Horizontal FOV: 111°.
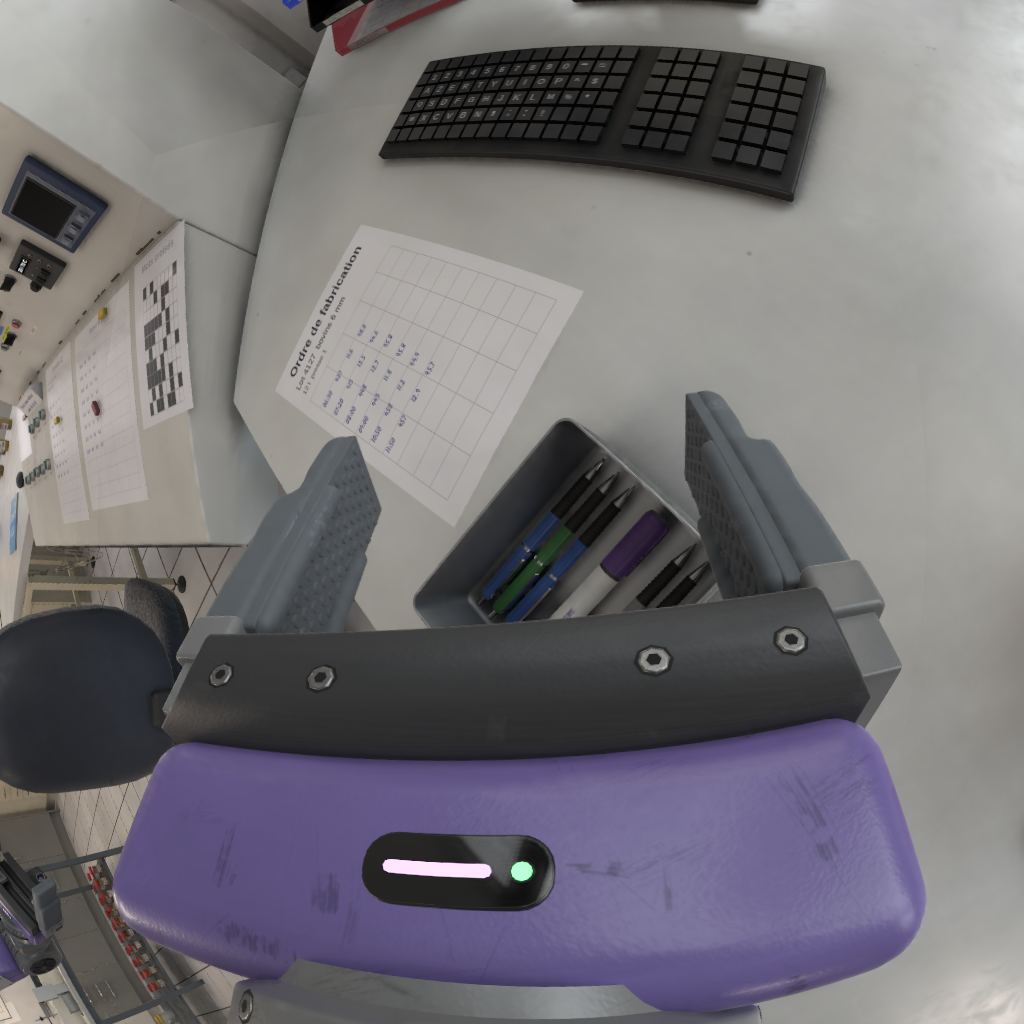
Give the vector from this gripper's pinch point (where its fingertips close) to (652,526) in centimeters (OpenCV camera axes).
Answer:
(8.4, 2.6, 16.6)

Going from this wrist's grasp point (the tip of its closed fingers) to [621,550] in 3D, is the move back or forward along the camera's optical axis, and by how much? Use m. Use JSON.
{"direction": "forward", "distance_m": 0.175}

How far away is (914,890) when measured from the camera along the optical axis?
0.030 meters

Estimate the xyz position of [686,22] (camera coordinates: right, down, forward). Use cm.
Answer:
(17.4, -48.9, 34.4)

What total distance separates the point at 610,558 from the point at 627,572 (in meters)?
0.014

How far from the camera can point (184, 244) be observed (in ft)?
1.724

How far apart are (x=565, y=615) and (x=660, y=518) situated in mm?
89

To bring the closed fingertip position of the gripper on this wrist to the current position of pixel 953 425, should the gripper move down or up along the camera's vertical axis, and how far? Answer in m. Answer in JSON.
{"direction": "up", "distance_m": 0.038}

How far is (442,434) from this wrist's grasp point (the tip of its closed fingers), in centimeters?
28.3

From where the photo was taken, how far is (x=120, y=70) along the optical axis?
37.5cm

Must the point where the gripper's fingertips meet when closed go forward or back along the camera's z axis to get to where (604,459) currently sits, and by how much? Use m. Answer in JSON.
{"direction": "forward", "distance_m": 0.198}

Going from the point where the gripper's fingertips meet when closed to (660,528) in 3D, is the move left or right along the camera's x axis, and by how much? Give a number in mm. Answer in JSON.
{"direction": "right", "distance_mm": 89}

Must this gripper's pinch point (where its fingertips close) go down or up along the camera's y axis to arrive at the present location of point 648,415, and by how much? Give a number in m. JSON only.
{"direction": "up", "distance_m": 0.049}

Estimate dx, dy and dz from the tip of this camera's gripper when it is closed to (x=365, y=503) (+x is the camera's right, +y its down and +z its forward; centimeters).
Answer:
(-4.7, 1.5, 0.0)

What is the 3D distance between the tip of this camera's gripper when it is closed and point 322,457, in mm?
57

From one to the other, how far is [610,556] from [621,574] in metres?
0.014

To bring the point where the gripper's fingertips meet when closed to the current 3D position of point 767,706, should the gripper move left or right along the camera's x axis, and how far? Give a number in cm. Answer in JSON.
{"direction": "right", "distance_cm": 2.5}

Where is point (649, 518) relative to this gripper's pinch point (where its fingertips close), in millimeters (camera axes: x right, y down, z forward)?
(82, 21, 168)

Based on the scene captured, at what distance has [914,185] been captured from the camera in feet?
0.840

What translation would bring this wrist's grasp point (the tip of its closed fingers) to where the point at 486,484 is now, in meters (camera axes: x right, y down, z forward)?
(-0.023, -0.004, 0.250)
